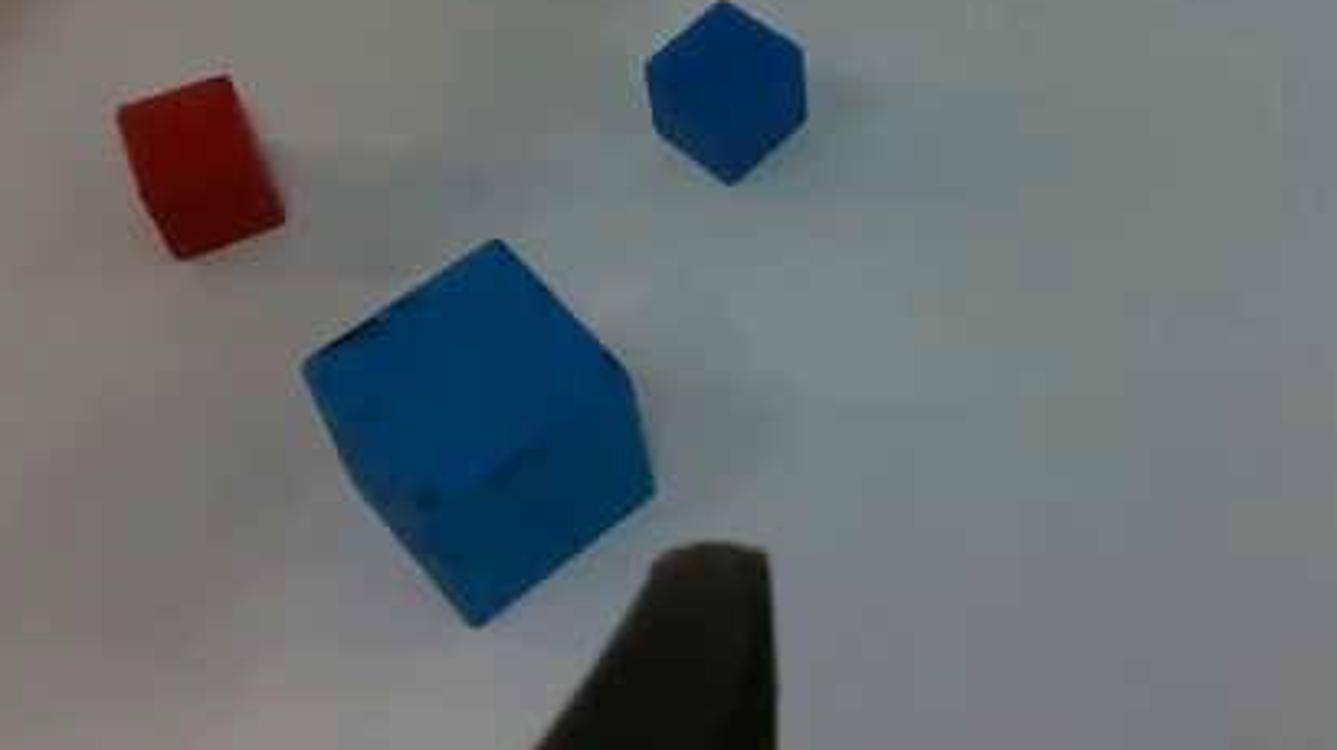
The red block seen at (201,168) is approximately 3 centimetres in width.
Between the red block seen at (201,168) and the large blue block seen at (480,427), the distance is 12 centimetres.
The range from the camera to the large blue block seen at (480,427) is 40 centimetres.
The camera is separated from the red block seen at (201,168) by 47 centimetres.
